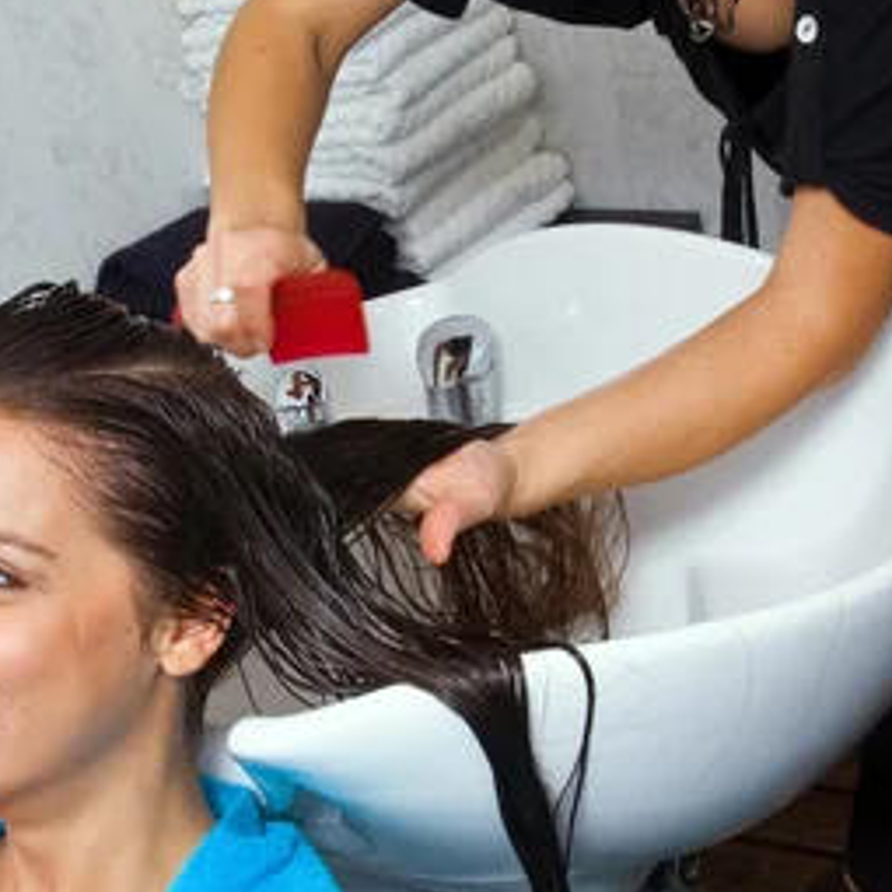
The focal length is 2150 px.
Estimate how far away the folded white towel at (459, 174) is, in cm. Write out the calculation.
Edge pixels: (394, 225), (541, 118)
True span ≈ 20.6 cm
Span in pixels = √((541 − 394)² + (225 − 118)²) = 182 px
Distance = focal length × true span ÷ span in pixels = 2150 × 20.6 ÷ 182 = 243.4 cm
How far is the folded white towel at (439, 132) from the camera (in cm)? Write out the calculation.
Edge pixels: (308, 197), (534, 90)
True span ≈ 26.9 cm
Span in pixels = √((534 − 308)² + (197 − 90)²) = 250 px
Distance = focal length × true span ÷ span in pixels = 2150 × 26.9 ÷ 250 = 231.3 cm
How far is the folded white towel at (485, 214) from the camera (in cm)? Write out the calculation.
Edge pixels: (402, 262), (570, 171)
True span ≈ 21.3 cm
Span in pixels = √((570 − 402)² + (262 − 171)²) = 191 px
Distance = focal length × true span ÷ span in pixels = 2150 × 21.3 ÷ 191 = 239.8 cm
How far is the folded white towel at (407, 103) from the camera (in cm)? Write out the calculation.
Edge pixels: (318, 150), (514, 36)
True span ≈ 23.9 cm
Span in pixels = √((514 − 318)² + (150 − 36)²) = 227 px
Distance = focal length × true span ÷ span in pixels = 2150 × 23.9 ÷ 227 = 226.4 cm
